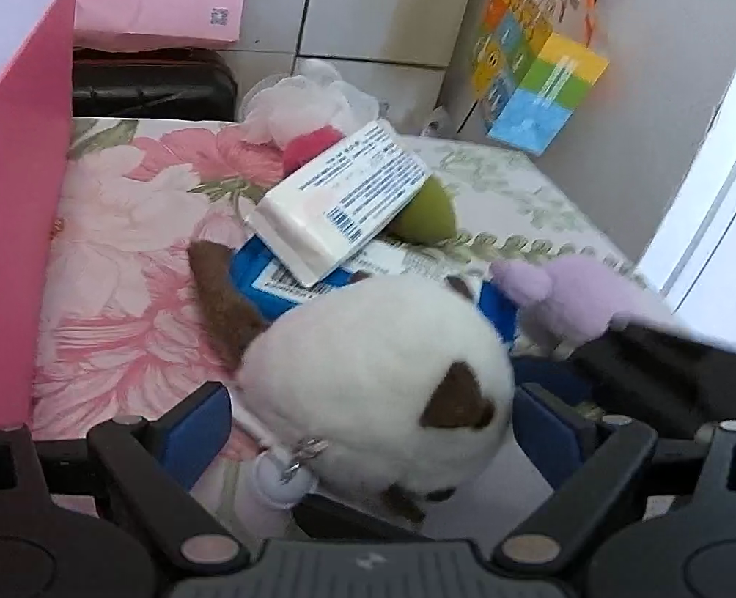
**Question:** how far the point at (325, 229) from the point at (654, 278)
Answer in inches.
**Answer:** 25.9 in

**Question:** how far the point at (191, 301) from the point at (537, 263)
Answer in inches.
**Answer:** 8.1 in

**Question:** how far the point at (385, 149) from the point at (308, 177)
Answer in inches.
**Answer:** 1.8 in

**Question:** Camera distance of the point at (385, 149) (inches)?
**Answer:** 9.9 in

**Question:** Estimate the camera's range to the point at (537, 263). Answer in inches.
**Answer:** 12.7 in

